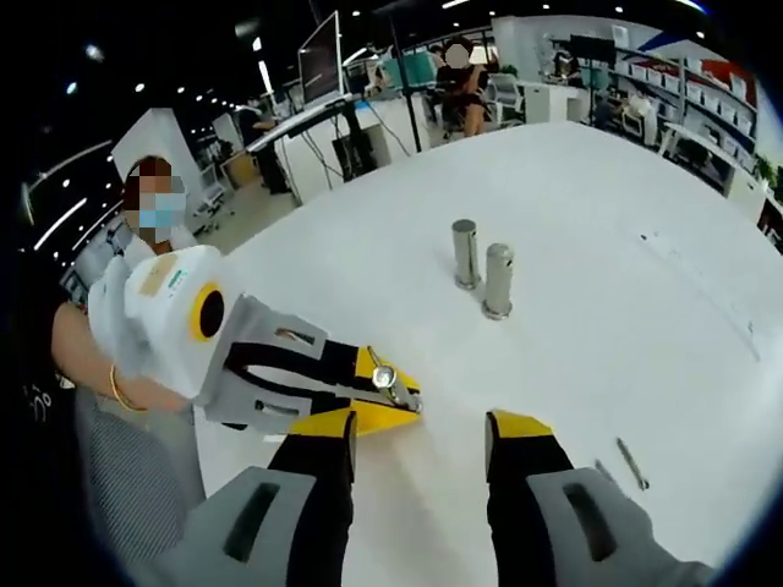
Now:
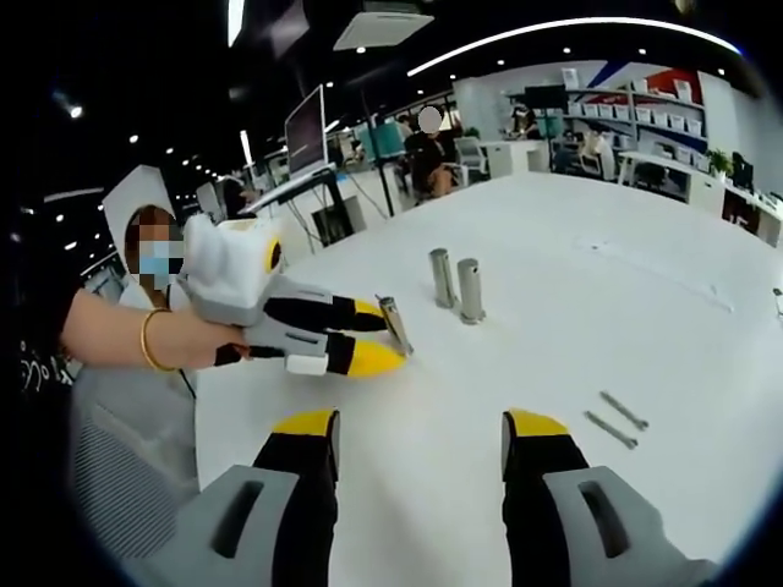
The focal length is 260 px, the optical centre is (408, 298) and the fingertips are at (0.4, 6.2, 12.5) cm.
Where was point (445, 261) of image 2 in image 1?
[472, 237]
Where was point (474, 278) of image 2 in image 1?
[505, 271]
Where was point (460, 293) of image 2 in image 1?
[486, 278]
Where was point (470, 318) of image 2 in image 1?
[493, 312]
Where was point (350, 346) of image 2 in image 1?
[353, 352]
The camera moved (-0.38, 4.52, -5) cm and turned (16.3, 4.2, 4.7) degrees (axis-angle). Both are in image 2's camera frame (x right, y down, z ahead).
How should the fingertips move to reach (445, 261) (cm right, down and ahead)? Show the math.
Same point in image 1: (472, 237)
Lens distortion: small
Without the rotation = (472, 237) rotated by (-16.3, -4.2, -4.7) degrees = (449, 308)
Shift in y = 308 - 261 = 47 px
Pixels from centre = 308 - 298 = 10 px
Depth = (focal length × move down - pixels from centre × move ahead) / shift = (260 × 4.52 - 10 × (-5)) / 47 = (1175.2 - (-50)) / 47 = 1225.2 / 47 = 26.1 cm
Right of the camera ≈ 3.9 cm
Down from the camera ≈ -3.8 cm
Offset = (right, down, depth) - fingertips = (3.9, -3.8, 26.1) - (0.4, 6.2, 12.5) = (3.5, -10.0, 13.6) cm
Between the fingers? no
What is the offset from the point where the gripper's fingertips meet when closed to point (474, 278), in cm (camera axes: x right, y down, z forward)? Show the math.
Same point in image 1: (505, 271)
Lens distortion: small
Without the rotation = (505, 271) rotated by (-16.3, -4.2, -4.7) degrees = (485, 338)
Shift in y = 338 - 278 = 60 px
Pixels from centre = 338 - 298 = 40 px
Depth = (focal length × move down - pixels from centre × move ahead) / shift = (260 × 4.52 - 40 × (-5)) / 60 = (1175.2 - (-200)) / 60 = 1375.2 / 60 = 22.9 cm
Right of the camera ≈ 6.0 cm
Down from the camera ≈ -1.8 cm
Offset = (right, down, depth) - fingertips = (6.0, -1.8, 22.9) - (0.4, 6.2, 12.5) = (5.6, -8.0, 10.4) cm
Between the fingers? no
